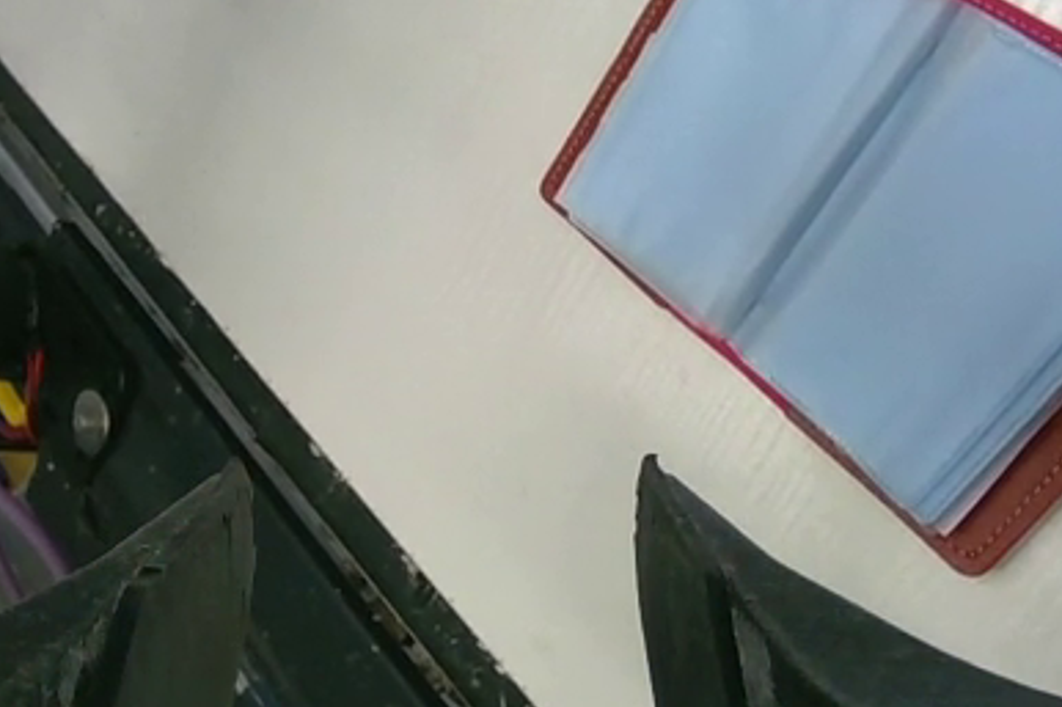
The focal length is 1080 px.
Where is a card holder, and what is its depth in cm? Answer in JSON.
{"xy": [939, 224], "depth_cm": 23.7}
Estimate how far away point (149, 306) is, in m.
0.46
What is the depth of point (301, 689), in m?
0.39
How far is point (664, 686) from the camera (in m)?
0.12
